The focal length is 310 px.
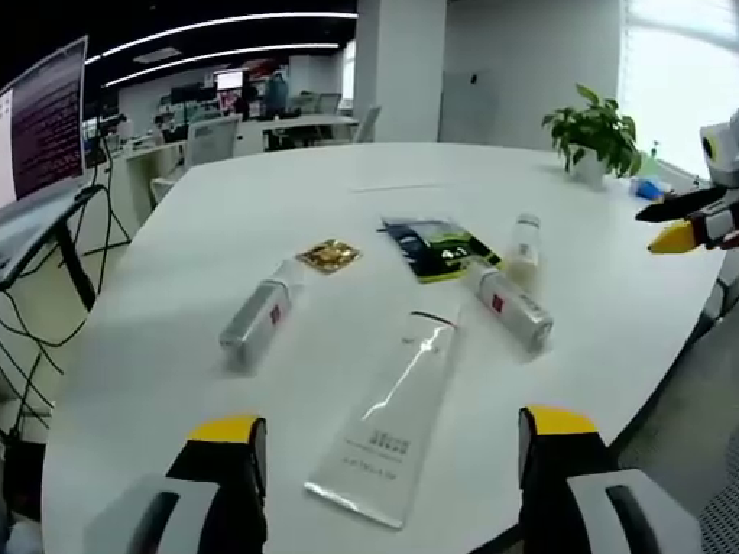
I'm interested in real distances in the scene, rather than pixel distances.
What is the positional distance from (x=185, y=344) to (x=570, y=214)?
70.9cm

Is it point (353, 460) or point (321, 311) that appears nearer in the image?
point (353, 460)

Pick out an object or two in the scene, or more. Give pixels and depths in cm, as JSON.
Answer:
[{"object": "plant", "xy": [593, 132], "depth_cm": 73.1}, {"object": "sachet", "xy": [330, 256], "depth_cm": 37.9}, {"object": "large tube", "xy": [391, 418], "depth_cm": 18.2}, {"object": "bottle", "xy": [508, 305], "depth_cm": 26.7}, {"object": "pouch", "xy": [437, 246], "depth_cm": 39.5}, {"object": "smaller tube", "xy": [258, 317], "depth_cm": 24.6}]

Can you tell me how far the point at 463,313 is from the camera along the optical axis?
0.29 metres

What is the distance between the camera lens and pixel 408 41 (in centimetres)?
238.0

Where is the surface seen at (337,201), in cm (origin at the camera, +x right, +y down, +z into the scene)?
(-5.9, -13.8, 55.2)

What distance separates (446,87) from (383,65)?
53.15 inches

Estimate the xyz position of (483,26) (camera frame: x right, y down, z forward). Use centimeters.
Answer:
(126.5, -293.6, 251.0)

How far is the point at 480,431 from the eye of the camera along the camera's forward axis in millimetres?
184

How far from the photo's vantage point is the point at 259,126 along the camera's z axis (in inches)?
83.36

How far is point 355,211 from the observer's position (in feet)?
1.68

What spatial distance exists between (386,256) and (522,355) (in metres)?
0.21

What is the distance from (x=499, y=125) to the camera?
9.322 ft

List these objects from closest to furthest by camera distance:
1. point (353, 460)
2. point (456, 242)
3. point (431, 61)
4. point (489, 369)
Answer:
1. point (353, 460)
2. point (489, 369)
3. point (456, 242)
4. point (431, 61)

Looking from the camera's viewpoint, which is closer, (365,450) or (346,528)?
(346,528)

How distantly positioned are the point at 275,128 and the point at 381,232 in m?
2.25

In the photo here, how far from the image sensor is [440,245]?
1.305ft

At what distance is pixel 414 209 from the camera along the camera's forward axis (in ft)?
1.73
